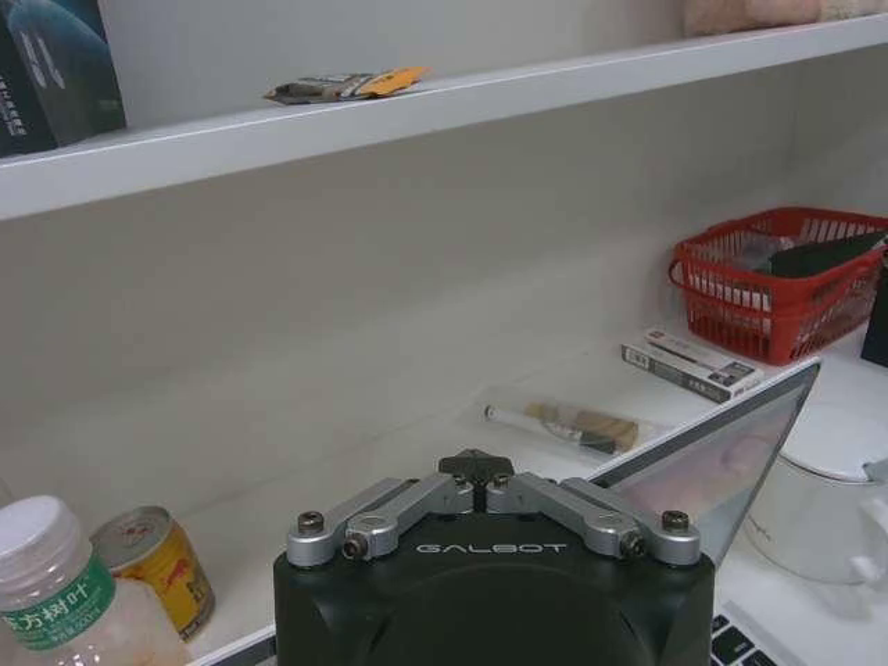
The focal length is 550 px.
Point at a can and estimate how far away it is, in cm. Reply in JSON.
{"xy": [157, 566], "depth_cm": 37.4}
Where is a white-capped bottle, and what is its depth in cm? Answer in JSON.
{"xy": [56, 588], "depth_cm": 23.8}
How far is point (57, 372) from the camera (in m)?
0.435
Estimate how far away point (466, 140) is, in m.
0.522
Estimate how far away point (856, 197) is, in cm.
68.5
